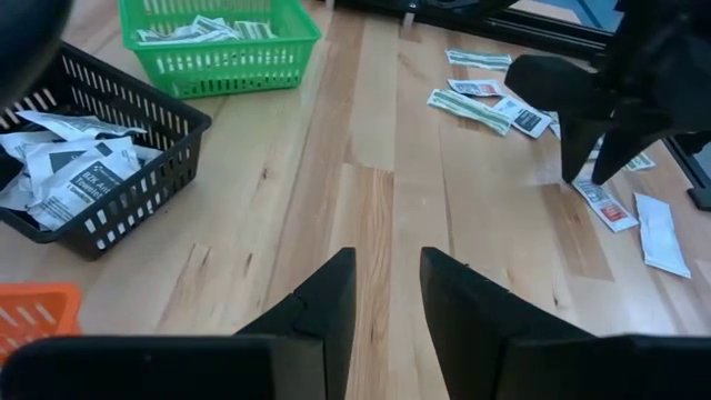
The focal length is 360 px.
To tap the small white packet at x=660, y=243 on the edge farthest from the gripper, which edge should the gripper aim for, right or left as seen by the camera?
Right
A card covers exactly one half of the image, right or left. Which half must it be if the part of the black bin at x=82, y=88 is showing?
Right
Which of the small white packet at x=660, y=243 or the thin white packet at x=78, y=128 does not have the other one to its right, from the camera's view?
The small white packet
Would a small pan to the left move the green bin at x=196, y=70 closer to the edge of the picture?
No
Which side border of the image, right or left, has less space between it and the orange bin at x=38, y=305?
Left
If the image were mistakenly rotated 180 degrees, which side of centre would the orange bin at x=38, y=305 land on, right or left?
Right
